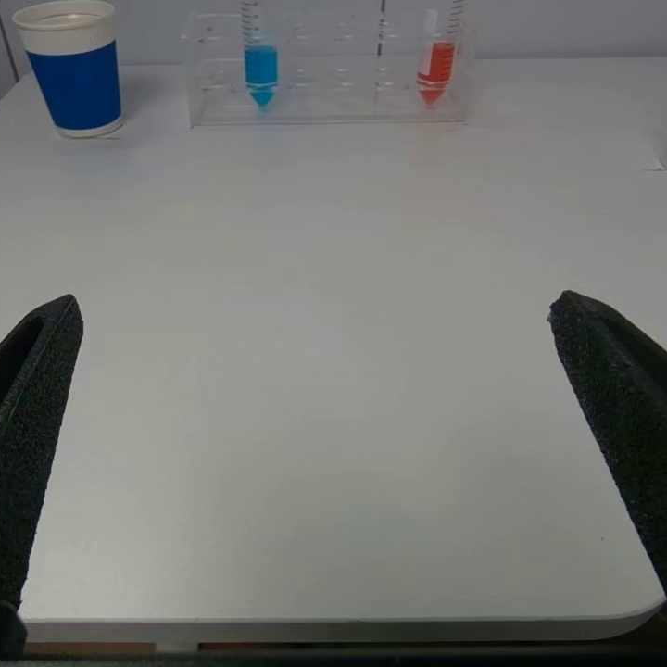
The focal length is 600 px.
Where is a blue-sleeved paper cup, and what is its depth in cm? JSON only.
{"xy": [66, 29], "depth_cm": 43.9}
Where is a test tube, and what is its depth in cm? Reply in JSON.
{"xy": [259, 52], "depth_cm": 50.1}
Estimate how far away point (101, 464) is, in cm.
25.4
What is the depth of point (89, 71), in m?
0.47
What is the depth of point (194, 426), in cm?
26.9
